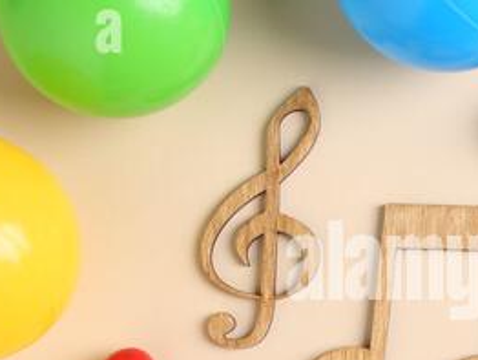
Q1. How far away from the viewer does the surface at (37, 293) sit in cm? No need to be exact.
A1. Estimated at 61cm.

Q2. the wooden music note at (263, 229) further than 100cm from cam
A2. No

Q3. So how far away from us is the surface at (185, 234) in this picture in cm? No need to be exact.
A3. Around 66cm.

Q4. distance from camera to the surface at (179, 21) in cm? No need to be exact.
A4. Approximately 60cm.

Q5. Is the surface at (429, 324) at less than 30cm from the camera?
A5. No

